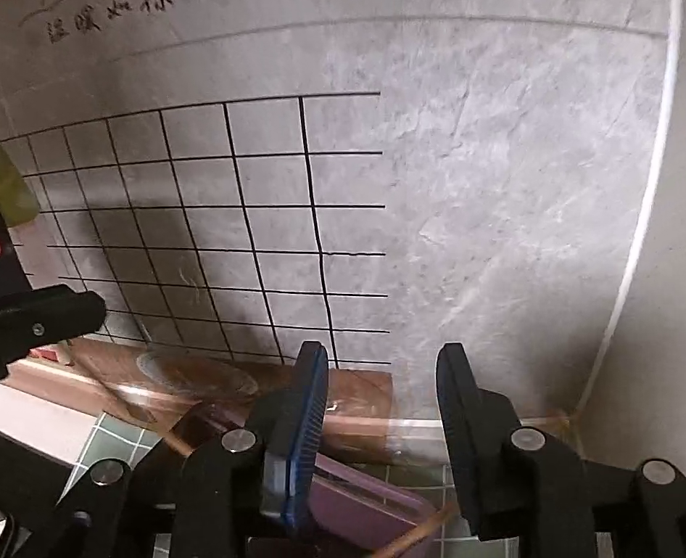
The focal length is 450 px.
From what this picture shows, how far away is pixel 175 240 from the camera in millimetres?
271

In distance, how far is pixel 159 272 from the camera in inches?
11.45

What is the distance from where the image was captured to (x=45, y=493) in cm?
34.5

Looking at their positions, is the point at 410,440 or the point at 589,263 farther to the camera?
the point at 410,440

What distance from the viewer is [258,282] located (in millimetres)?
280

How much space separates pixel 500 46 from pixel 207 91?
14.5 cm

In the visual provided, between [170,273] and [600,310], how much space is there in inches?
11.17

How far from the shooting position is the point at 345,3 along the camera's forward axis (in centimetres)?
17.0

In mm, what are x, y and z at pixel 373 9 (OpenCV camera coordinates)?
(12, -118, 170)

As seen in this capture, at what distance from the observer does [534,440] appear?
0.074 m

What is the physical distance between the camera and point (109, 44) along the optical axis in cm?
19.6

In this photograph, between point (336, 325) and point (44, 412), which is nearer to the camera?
point (336, 325)

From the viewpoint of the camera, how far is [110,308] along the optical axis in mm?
329

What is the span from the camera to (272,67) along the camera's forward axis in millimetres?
194

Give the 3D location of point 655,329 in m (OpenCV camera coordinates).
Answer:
(0.166, 0.031, 0.195)

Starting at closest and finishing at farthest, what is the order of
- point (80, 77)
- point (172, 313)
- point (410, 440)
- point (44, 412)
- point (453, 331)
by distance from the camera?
point (80, 77), point (453, 331), point (172, 313), point (410, 440), point (44, 412)

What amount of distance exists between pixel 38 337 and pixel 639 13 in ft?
0.976

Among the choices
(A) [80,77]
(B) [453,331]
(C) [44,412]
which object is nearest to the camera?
(A) [80,77]

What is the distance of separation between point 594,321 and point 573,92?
5.98 inches

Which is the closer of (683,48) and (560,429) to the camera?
(683,48)

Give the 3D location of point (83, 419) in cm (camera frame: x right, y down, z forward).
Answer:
(-29.5, 16.4, 42.8)

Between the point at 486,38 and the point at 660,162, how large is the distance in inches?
4.43

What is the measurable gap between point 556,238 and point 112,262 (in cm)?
29.5
